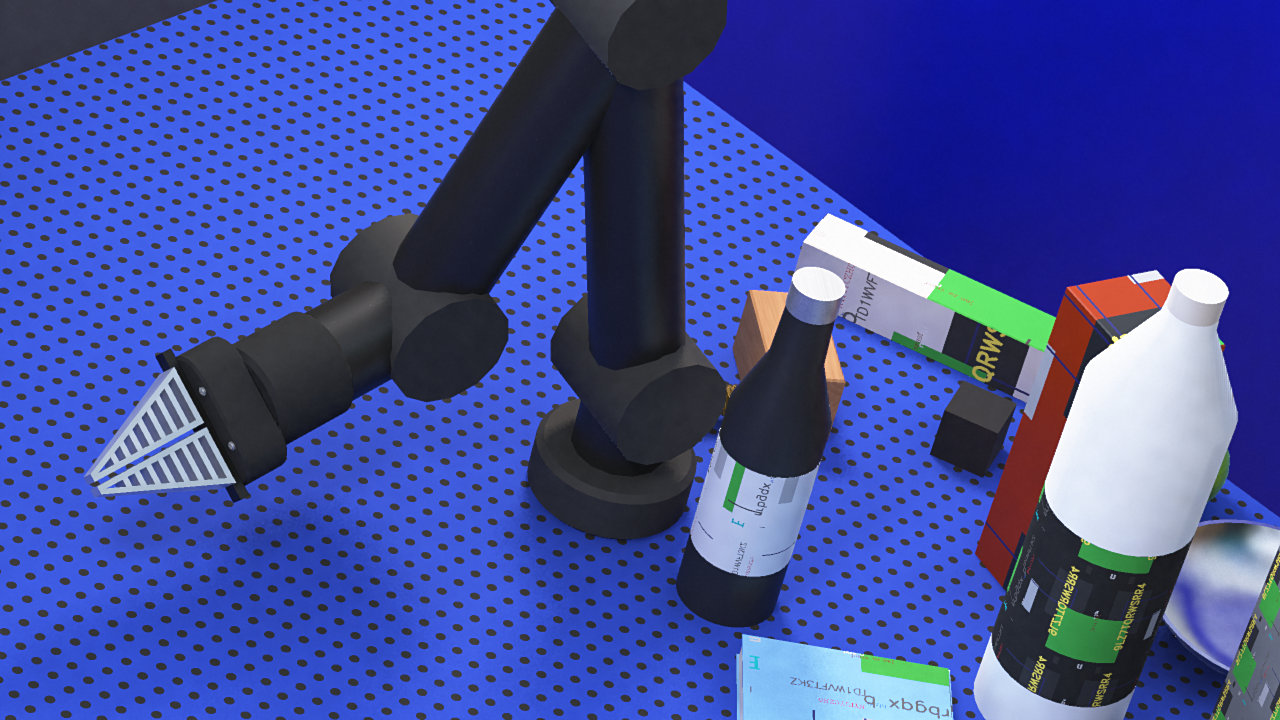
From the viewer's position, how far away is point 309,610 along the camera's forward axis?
2467 mm

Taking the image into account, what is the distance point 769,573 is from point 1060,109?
29.55 inches

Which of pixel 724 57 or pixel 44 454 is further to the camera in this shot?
pixel 724 57

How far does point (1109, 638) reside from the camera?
244.9 cm

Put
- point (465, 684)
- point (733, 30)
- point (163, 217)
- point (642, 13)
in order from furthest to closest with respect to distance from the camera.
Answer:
1. point (733, 30)
2. point (163, 217)
3. point (465, 684)
4. point (642, 13)

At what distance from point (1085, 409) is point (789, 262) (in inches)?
18.54

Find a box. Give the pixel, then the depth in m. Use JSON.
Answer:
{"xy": [931, 307], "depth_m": 2.756}

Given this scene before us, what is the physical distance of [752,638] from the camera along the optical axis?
2.504 meters

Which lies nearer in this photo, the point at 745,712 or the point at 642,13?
the point at 642,13

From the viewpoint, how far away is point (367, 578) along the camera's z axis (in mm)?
2498

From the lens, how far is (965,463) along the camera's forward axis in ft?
8.832

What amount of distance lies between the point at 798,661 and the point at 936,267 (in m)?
0.379

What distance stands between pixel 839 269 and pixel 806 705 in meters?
0.395

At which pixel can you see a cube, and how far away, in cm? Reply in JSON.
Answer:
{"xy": [973, 429], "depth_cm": 267.6}

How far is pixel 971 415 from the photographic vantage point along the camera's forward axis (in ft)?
8.790

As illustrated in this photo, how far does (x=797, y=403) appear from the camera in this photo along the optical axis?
8.012 ft

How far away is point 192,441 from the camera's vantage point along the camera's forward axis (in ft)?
7.869

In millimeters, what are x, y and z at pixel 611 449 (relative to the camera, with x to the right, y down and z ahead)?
(-17, 52, 2552)

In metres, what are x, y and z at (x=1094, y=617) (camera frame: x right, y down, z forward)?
(0.253, 0.143, 2.440)
